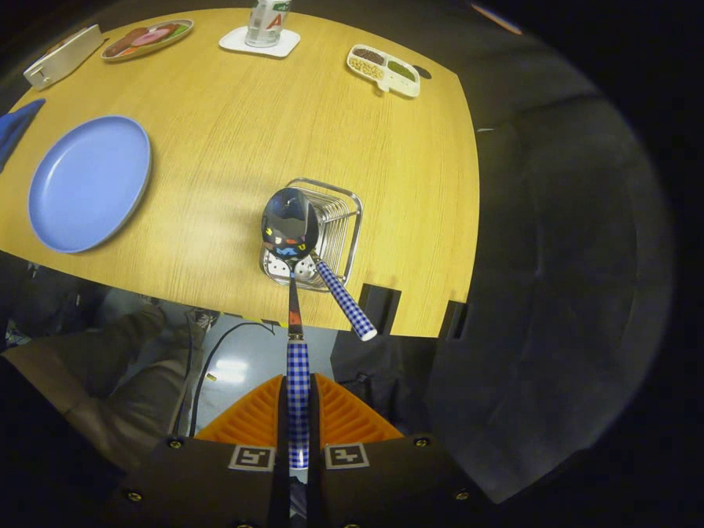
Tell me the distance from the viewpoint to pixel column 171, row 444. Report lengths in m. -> It's about 0.047 m away.
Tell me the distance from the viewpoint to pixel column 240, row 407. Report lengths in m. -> It's about 0.090 m away.
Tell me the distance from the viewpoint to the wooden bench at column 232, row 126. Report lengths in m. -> It's about 0.269 m away.
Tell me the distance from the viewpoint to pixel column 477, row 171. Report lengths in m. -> It's about 0.446 m away.
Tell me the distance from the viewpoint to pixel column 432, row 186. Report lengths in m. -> It's about 0.400 m away.
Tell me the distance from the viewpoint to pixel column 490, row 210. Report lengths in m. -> It's about 0.527 m away.
